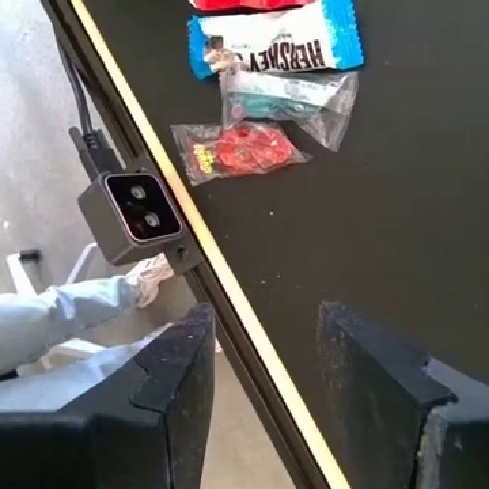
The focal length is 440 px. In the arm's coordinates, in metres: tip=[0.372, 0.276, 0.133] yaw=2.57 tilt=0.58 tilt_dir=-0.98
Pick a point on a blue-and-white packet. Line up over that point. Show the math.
Blue-and-white packet: at (276, 45)
Where the gripper would land: (390, 251)
Gap right in the picture ≈ -0.054 m
Gap up in the picture ≈ 0.103 m
Picture right, in the arm's axes = (cos(yaw), sin(yaw)) = (cos(2.57), sin(2.57)) = (-0.841, 0.541)
Picture up, in the arm's axes = (-sin(yaw), cos(yaw)) = (-0.541, -0.841)
Move = gap right × picture right + gap up × picture up = -0.054 × (-0.841, 0.541) + 0.103 × (-0.541, -0.841) = (-0.010, -0.116) m
Goal = tip + move = (0.372, 0.276) + (-0.010, -0.116) = (0.362, 0.160) m
Length of the move = √((-0.010)² + (-0.116)²) = 0.116 m
Lined up before moving (within 0.02 m)? 0.116 ≥ 0.02, so no
